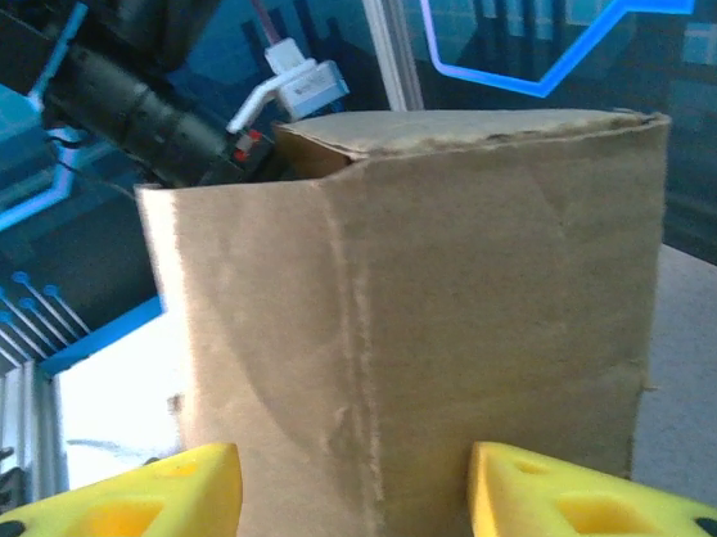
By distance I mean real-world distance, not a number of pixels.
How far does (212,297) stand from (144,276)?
762mm

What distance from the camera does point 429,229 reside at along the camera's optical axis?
80 millimetres

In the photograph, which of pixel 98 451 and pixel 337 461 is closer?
pixel 337 461

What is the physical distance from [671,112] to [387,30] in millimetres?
441

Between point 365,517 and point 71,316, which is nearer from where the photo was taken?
point 365,517

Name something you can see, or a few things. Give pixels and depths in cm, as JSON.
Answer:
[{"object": "wall", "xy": [537, 52], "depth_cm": 59.7}]

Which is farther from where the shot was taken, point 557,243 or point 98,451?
point 98,451

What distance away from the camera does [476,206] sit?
82 mm

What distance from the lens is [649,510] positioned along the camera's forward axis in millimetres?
65

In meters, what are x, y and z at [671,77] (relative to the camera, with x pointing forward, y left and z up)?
(0.478, -0.293, 0.179)

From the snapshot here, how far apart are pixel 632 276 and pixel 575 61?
55.0 centimetres

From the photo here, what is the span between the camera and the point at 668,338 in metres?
0.486

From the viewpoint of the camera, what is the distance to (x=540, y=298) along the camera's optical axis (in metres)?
0.090

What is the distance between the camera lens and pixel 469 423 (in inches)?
3.64

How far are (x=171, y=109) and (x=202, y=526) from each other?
0.282 m

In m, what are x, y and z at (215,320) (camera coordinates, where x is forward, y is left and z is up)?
(0.094, 0.027, -0.010)

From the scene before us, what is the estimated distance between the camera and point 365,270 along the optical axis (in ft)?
0.259

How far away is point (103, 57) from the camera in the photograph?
0.285 metres
